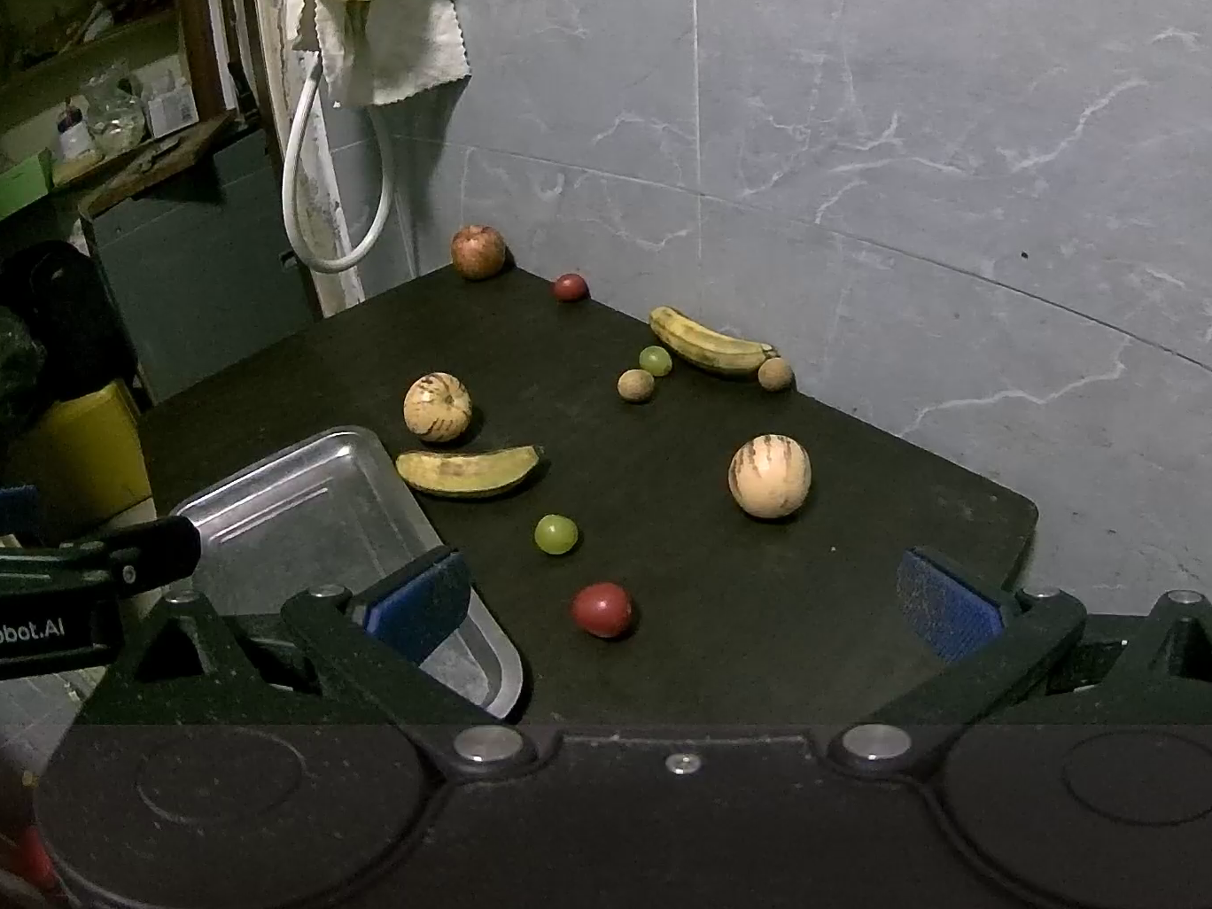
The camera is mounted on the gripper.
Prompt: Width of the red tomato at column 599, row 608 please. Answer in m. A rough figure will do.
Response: 0.03 metres

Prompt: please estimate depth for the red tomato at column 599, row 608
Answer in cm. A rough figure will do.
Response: 34 centimetres

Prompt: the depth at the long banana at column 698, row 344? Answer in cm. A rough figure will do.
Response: 55 centimetres

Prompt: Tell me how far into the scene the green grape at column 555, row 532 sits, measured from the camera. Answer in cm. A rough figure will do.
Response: 40 centimetres

